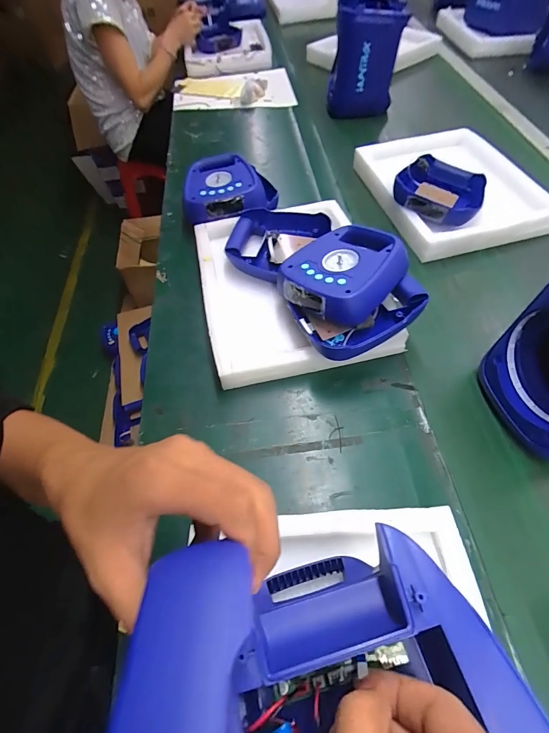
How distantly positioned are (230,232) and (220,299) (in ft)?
0.538

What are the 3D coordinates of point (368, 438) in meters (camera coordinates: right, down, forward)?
(0.127, 0.097, 0.475)

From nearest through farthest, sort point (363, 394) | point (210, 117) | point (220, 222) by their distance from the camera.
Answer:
1. point (363, 394)
2. point (220, 222)
3. point (210, 117)

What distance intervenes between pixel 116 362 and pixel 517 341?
1.363 m

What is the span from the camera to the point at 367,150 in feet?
2.678

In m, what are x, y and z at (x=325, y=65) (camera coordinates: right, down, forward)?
(0.176, -1.047, 1.216)

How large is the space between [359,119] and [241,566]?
3.945 ft

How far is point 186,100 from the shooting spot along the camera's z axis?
107.5 cm

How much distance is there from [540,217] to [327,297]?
1.718ft

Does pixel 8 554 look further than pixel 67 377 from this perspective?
No

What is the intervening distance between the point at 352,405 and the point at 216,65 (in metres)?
1.216

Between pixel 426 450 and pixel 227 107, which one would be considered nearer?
pixel 426 450

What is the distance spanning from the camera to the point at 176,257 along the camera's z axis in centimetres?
69.5

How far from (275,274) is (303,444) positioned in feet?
0.907

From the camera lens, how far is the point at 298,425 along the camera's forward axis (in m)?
0.487

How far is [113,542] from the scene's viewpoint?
0.184 m

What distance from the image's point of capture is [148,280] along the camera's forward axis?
135.6 cm

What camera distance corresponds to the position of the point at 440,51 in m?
1.257

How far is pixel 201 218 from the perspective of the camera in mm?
665

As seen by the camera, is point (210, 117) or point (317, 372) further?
point (210, 117)

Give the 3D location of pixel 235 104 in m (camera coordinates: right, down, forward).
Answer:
(-0.113, -0.761, 1.018)

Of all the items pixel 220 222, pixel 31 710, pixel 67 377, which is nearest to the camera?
pixel 31 710

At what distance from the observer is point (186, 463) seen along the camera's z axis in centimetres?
19.1
